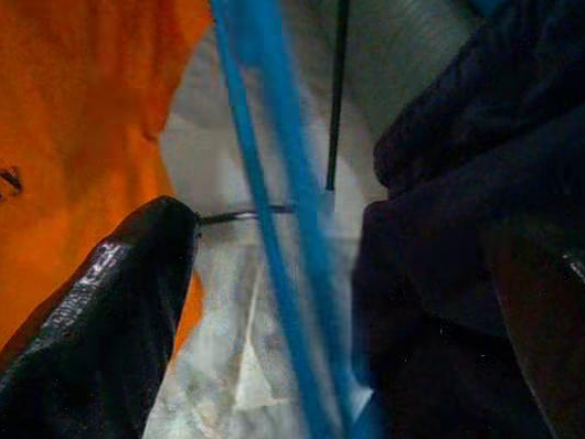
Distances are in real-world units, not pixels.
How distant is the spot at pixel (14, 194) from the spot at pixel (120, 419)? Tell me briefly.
Straight line: 233 mm.
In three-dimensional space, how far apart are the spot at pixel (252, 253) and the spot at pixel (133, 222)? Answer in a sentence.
That's roughly 767 mm.
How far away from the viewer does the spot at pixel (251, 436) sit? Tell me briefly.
Around 692 mm.
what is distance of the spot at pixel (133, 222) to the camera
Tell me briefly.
Approximately 82 mm.
